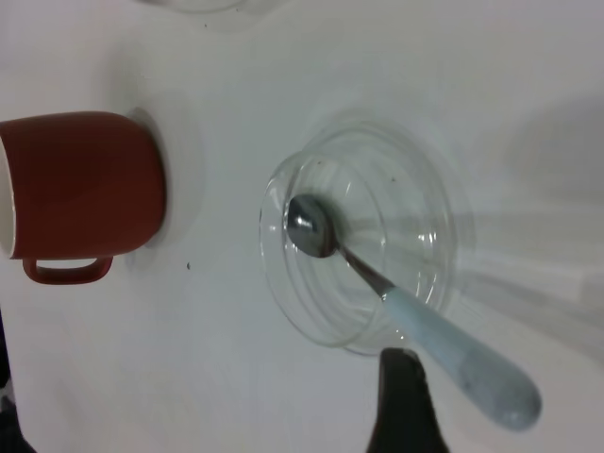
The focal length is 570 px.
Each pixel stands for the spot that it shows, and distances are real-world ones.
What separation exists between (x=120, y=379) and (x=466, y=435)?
0.35m

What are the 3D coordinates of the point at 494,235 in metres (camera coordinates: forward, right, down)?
(0.182, 0.062, 0.001)

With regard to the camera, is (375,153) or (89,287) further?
(89,287)

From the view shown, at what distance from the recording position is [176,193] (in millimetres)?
356

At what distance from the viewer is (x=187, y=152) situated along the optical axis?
0.34 metres

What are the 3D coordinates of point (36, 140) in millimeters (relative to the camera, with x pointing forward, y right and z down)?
(323, -145, -51)

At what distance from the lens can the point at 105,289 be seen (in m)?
0.48

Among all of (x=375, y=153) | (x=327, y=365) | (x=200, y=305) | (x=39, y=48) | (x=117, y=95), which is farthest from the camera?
(x=39, y=48)

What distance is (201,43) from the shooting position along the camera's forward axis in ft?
1.01

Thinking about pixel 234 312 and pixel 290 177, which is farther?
pixel 234 312

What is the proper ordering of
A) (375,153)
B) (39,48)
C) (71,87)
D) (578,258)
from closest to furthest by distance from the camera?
(578,258) < (375,153) < (71,87) < (39,48)

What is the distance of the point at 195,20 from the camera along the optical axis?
31.0 centimetres

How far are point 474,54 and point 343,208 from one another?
3.15 inches

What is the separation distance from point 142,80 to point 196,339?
0.17 meters

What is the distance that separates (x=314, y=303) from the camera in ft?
0.85

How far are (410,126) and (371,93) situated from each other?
23 millimetres

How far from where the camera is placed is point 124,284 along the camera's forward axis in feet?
1.47

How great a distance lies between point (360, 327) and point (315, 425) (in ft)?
0.21

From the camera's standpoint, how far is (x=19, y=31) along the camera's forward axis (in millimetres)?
598

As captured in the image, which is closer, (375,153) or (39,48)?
(375,153)

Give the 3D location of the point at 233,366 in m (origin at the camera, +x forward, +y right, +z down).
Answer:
(0.326, -0.036, 0.077)

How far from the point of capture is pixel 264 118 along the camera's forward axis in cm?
27.1

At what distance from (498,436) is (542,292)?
5.3 centimetres
